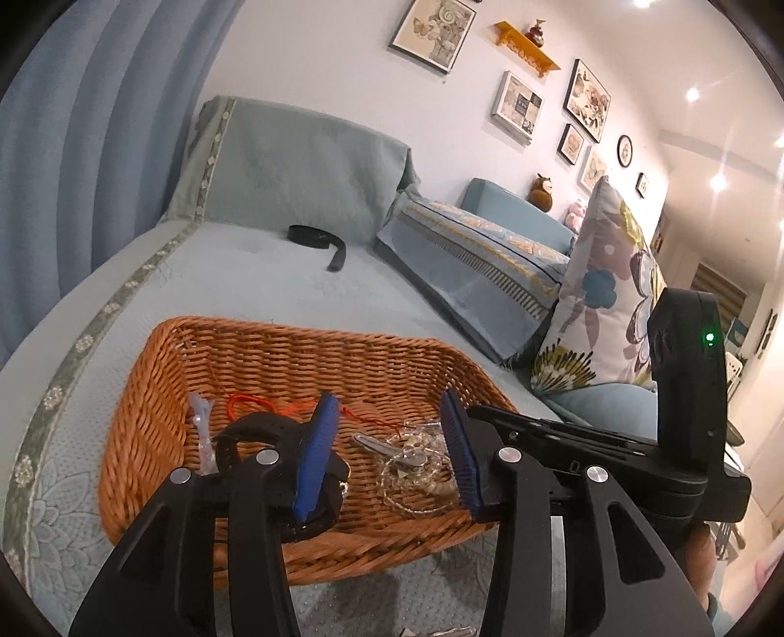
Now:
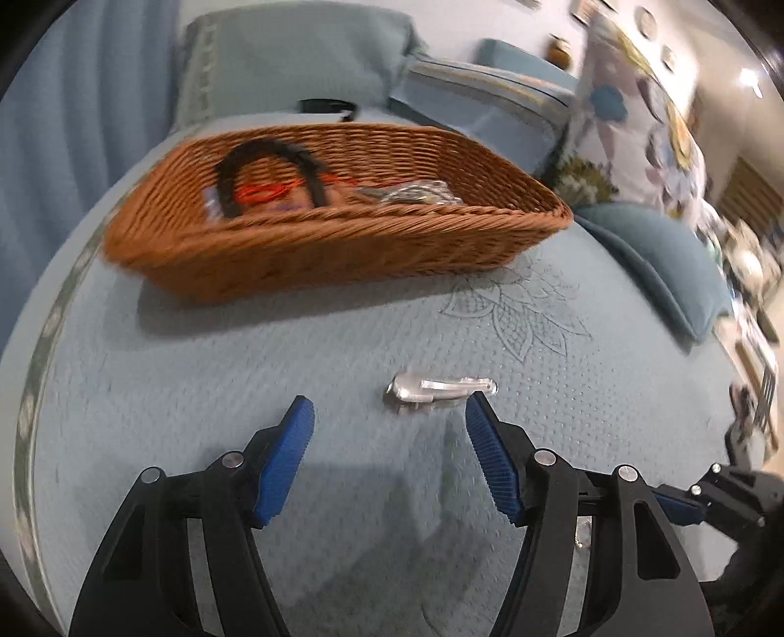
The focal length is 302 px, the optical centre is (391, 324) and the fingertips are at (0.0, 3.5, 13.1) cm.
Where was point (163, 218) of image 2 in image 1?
[154, 447]
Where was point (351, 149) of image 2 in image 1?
[348, 364]
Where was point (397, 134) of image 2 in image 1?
[396, 350]
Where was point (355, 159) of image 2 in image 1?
[351, 377]
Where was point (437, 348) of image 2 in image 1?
[428, 607]
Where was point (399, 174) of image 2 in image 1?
[392, 393]
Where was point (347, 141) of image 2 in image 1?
[346, 357]
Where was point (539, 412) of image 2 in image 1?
out of view
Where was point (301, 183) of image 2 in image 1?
[291, 397]
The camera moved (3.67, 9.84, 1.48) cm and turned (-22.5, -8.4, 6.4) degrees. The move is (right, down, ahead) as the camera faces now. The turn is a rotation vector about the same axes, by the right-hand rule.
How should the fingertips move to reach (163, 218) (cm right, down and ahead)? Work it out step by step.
Same point in image 1: (154, 447)
Lens distortion: too large to triangulate
Estimated depth ~ 14.4 cm
Right of the camera ~ -14.7 cm
Down from the camera ~ -6.8 cm
Offset = (right, down, depth) - fingertips = (-14.7, -6.8, 14.4) - (0.0, 3.5, 13.1) = (-14.7, -10.3, 1.3) cm
Between the fingers? no
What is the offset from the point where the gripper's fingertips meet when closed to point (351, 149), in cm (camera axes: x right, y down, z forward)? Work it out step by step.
Same point in image 1: (348, 364)
Lens distortion: too large to triangulate
Estimated depth ~ 25.0 cm
Right of the camera ~ -3.8 cm
Down from the camera ~ -16.6 cm
Offset = (right, down, depth) - fingertips = (-3.8, -16.6, 25.0) - (0.0, 3.5, 13.1) = (-3.8, -20.1, 11.9) cm
Between the fingers? no
